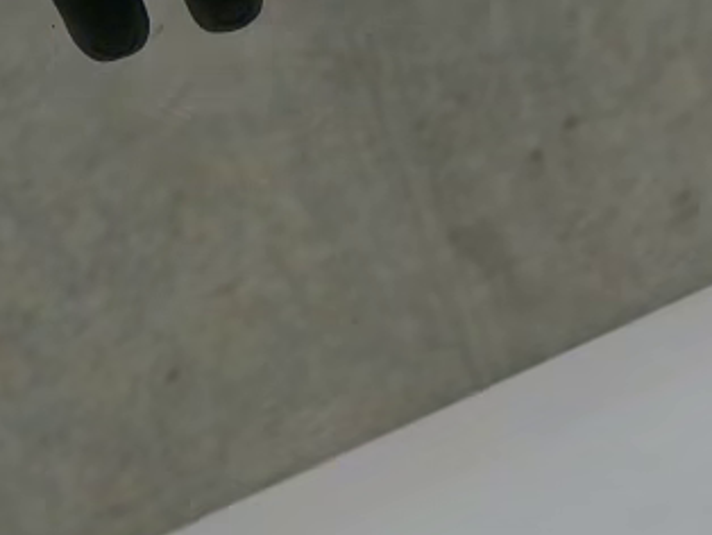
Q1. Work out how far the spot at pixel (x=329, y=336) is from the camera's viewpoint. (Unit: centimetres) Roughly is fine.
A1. 66 centimetres

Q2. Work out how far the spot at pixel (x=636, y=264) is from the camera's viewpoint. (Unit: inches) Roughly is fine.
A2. 28 inches

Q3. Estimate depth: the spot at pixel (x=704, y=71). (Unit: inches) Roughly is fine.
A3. 28 inches

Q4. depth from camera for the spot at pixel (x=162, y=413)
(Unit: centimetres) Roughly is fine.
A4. 64 centimetres

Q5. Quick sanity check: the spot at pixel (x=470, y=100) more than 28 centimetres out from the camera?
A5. Yes

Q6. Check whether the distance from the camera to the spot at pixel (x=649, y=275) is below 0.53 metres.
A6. No

